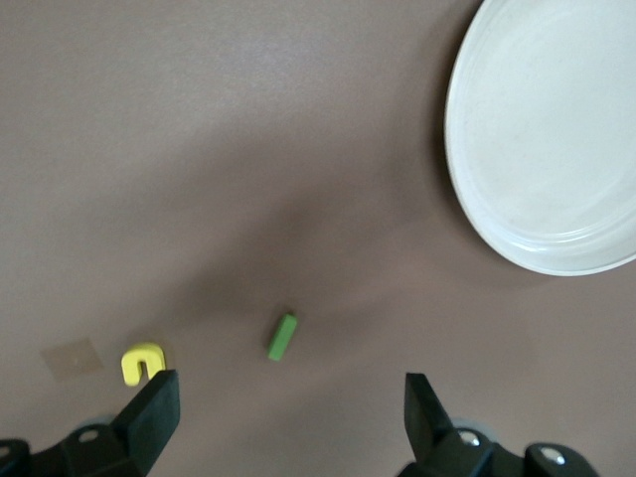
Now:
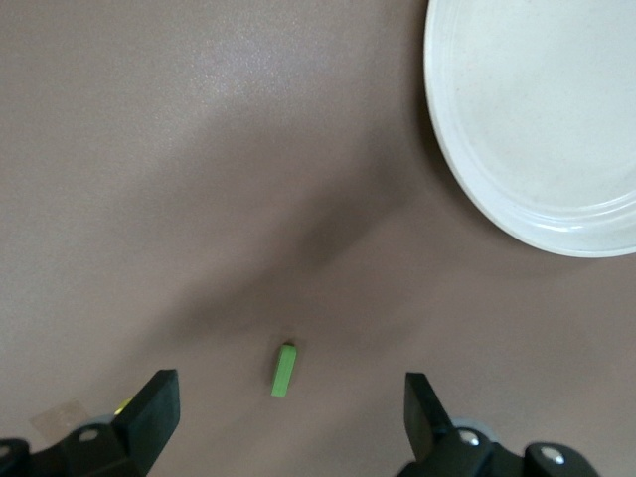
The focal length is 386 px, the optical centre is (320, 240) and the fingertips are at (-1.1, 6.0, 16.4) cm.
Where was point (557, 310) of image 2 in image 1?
[515, 315]
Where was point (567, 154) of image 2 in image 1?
[541, 190]
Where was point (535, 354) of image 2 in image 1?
[490, 350]
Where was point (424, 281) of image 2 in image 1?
[413, 277]
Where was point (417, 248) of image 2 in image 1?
[412, 248]
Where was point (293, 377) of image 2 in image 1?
[290, 343]
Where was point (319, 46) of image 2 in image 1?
[363, 66]
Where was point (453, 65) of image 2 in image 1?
[466, 102]
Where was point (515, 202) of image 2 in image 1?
[496, 221]
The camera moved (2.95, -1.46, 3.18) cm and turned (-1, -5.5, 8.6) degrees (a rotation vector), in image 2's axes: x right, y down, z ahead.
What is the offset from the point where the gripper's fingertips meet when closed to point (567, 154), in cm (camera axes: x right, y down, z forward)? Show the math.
Same point in image 1: (541, 190)
Lens distortion: small
With the camera's turn undone = (541, 190) rotated by (1, 5.5, -8.6) degrees = (582, 142)
Parallax in x = 582 - 567 = 15 px
Pixels from centre = 582 - 320 = 262 px
Depth = (focal length * move right - pixels from centre * move ahead) / parallax = (386 * 2.95 - 262 * 3.18) / 15 = (1138.7 - 833.16) / 15 = 305.54 / 15 = 20.4 cm
Right of the camera: about 13.2 cm
Down from the camera: about -4.6 cm
From the fingertips = (right, down, depth) - fingertips = (13.2, -4.6, 20.4) - (-1.1, 6.0, 16.4) = (14.3, -10.6, 4.0) cm
Would closing now pinch that exact spot? no
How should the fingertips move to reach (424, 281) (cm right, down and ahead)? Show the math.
Same point in image 1: (413, 277)
Lens distortion: small
With the camera's turn undone = (413, 277) rotated by (1, 5.5, -8.6) degrees = (457, 254)
Parallax in x = 457 - 424 = 33 px
Pixels from centre = 457 - 320 = 137 px
Depth = (focal length * move right - pixels from centre * move ahead) / parallax = (386 * 2.95 - 137 * 3.18) / 33 = (1138.7 - 435.66) / 33 = 703.04 / 33 = 21.3 cm
Right of the camera = (x - centre x) * depth / focal length = (424 - 320) * 21.3 / 386 = 5.7 cm
Down from the camera = (y - centre y) * depth / focal length = (281 - 240) * 21.3 / 386 = 2.3 cm
From the fingertips = (right, down, depth) - fingertips = (5.7, 2.3, 21.3) - (-1.1, 6.0, 16.4) = (6.8, -3.7, 4.9) cm
Would closing now pinch that exact spot? no
